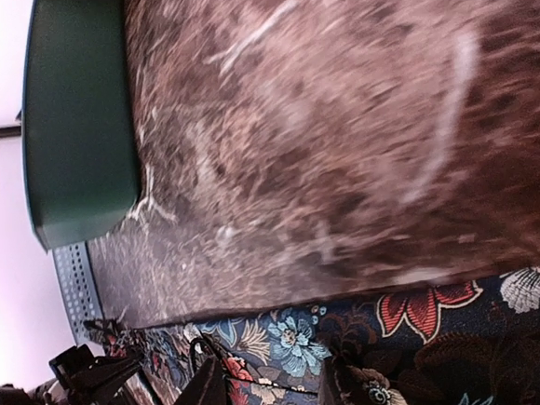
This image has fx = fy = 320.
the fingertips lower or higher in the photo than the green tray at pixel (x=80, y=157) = lower
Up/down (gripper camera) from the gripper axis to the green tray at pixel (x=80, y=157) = up
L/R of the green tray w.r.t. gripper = left
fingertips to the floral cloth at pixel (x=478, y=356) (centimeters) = 6.2
